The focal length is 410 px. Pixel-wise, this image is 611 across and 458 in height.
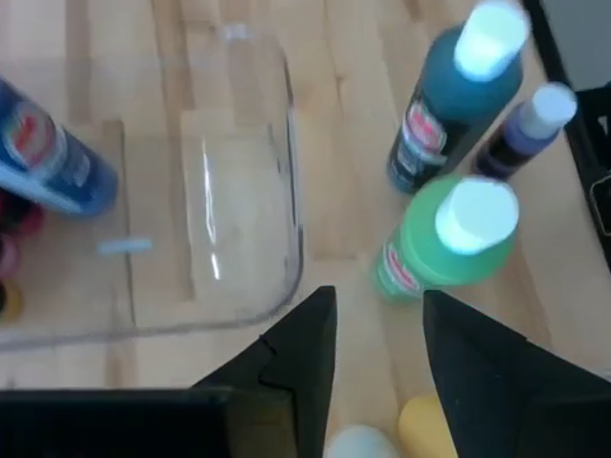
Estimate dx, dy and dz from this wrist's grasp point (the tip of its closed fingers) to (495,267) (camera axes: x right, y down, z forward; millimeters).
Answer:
(63, -3, 66)

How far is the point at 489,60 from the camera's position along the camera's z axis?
0.586 ft

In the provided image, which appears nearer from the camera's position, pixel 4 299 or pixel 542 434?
pixel 542 434

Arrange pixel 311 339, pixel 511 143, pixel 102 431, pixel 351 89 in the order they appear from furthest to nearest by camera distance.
pixel 351 89, pixel 511 143, pixel 311 339, pixel 102 431

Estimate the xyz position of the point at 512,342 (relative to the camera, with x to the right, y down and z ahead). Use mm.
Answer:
(37, 20, 70)

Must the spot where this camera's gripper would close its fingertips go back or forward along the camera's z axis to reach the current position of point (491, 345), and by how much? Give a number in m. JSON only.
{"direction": "back", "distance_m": 0.038}

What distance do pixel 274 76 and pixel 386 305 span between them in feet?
0.697

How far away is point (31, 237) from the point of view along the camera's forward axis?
32.5 centimetres

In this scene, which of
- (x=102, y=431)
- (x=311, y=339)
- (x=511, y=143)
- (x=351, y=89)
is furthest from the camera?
(x=351, y=89)

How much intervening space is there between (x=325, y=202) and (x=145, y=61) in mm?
196

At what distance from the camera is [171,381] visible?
0.297 meters

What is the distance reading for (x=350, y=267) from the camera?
31.3cm

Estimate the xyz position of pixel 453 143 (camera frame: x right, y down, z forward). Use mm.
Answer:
(85, -49, 230)

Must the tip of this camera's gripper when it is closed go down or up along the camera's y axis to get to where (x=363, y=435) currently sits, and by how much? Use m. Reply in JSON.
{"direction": "down", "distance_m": 0.124}

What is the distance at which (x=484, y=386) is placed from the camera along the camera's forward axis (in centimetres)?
6.8

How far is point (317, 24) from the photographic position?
368 mm

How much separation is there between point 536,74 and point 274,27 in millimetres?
238

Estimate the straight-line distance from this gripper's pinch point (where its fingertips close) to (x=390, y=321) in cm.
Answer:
20.5

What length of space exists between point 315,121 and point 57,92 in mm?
212

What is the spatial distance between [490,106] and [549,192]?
17.0 centimetres

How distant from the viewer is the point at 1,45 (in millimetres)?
368

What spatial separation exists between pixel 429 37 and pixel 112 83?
27.6 centimetres

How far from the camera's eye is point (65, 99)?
1.160 feet

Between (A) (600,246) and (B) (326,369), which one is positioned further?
(A) (600,246)

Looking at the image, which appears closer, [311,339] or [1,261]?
[311,339]

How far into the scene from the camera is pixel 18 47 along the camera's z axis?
0.367m

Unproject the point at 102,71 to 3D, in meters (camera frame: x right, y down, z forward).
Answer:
(-0.168, -0.131, 0.359)
